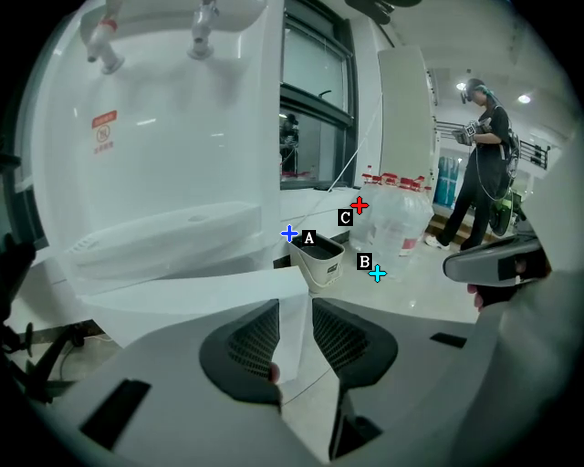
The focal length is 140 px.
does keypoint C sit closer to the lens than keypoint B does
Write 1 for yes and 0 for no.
0
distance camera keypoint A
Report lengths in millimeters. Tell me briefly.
Somewhere near 649 millimeters.
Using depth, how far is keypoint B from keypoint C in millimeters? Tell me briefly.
Roughly 424 millimeters in a straight line.
